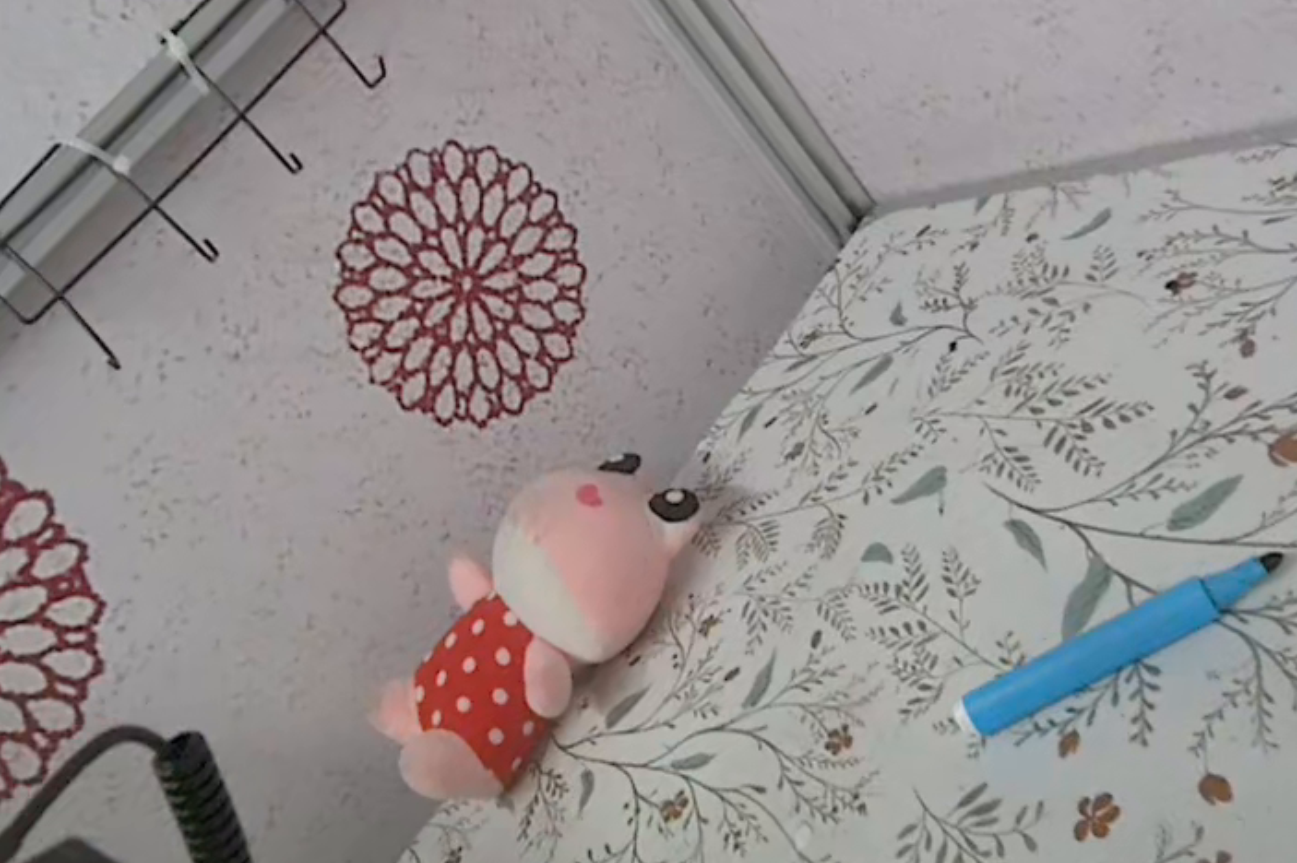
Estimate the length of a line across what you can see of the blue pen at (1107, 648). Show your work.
Real size: about 12.2 cm
Edge pixels: (959, 724), (1281, 559)
Size in pixels = sqrt((1281 - 959)^2 + (724 - 559)^2) = 362 px
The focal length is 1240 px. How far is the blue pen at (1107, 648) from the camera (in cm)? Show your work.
Distance from the camera = focal length * real size / size in pixels = 1240 * 12.2 / 362 = 41.8 cm
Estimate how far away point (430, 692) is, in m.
0.66
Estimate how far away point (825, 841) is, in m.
0.48
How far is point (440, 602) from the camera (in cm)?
79.7
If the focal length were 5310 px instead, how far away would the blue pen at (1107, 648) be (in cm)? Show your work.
Distance from the camera = focal length * real size / size in pixels = 5310 * 12.2 / 362 = 179.0 cm
